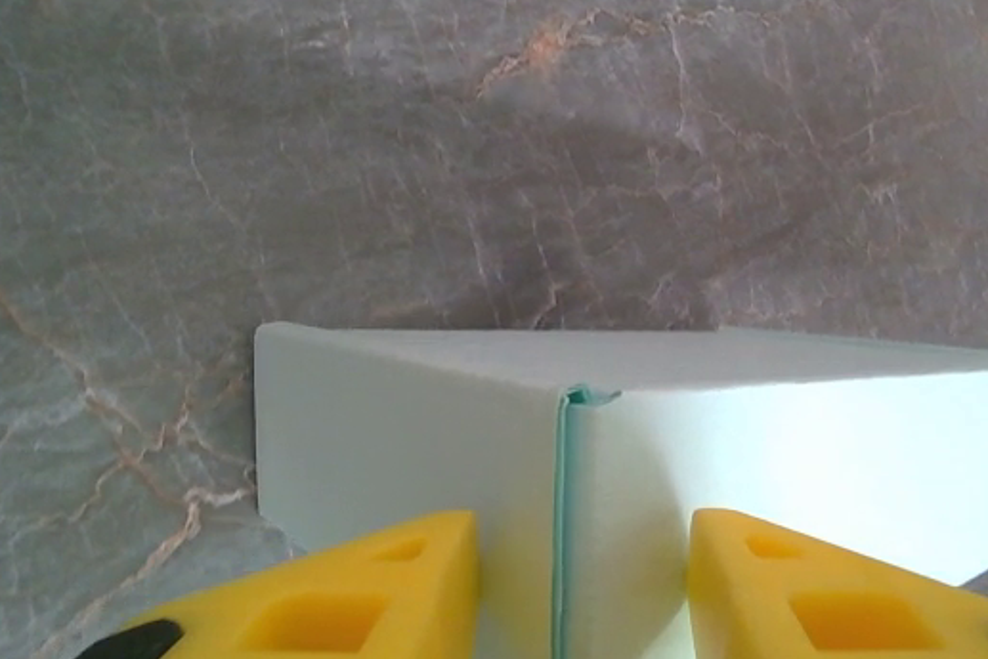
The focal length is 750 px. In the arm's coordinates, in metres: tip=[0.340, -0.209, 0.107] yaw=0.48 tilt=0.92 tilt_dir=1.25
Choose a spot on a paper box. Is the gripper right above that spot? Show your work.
Paper box: at (585, 442)
Going straight down, the gripper lands at: (583, 545)
Error right in the picture ≈ -0.006 m
Error up in the picture ≈ 0.014 m
Picture right, in the arm's axes = (cos(yaw), sin(yaw)) = (cos(0.48), sin(0.48)) = (0.887, 0.462)
Picture up, in the arm's axes = (-sin(yaw), cos(yaw)) = (-0.462, 0.887)
Move = error right × picture right + error up × picture up = -0.006 × (0.887, 0.462) + 0.014 × (-0.462, 0.887) = (-0.012, 0.010) m
Target = tip + move = (0.340, -0.209) + (-0.012, 0.010) = (0.328, -0.199) m
Length of the move = √((-0.012)² + 0.010²) = 0.016 m
Lined up (within 0.02 m)? 0.016 < 0.02, so yes
